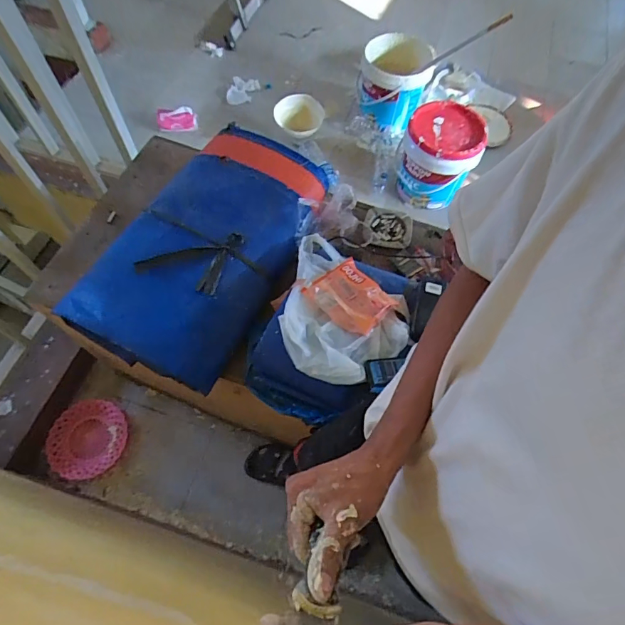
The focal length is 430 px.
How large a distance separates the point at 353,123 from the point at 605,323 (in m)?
1.779

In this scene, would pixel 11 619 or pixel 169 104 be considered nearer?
pixel 11 619

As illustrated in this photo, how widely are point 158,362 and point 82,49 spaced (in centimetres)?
88.0

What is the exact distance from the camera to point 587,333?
0.698 feet

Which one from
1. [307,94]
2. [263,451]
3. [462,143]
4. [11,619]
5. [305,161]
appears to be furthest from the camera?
[307,94]

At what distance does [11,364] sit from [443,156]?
1.481 metres

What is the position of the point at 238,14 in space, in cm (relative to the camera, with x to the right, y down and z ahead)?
(-35.5, -142.2, 206.4)

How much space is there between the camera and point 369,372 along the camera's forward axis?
0.766m

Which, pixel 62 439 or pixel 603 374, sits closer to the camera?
pixel 603 374

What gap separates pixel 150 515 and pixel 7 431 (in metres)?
0.477

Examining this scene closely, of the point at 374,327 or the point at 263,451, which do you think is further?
the point at 263,451

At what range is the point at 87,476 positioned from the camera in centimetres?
123.8

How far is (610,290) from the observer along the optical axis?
204 mm

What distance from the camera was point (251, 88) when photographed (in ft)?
6.228

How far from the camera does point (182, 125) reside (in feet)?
5.742

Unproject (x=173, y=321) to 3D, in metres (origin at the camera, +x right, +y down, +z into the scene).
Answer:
(-0.267, 0.017, 0.829)

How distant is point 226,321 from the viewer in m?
0.855

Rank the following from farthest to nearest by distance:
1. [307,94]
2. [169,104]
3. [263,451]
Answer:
[169,104] → [307,94] → [263,451]

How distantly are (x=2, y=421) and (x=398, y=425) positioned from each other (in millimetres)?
1295

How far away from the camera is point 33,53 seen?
3.864 feet

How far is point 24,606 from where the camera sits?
51.3cm

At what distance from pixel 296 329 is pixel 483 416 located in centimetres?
51.5

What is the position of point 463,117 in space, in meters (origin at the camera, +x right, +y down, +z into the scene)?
(0.550, -0.711, 1.573)
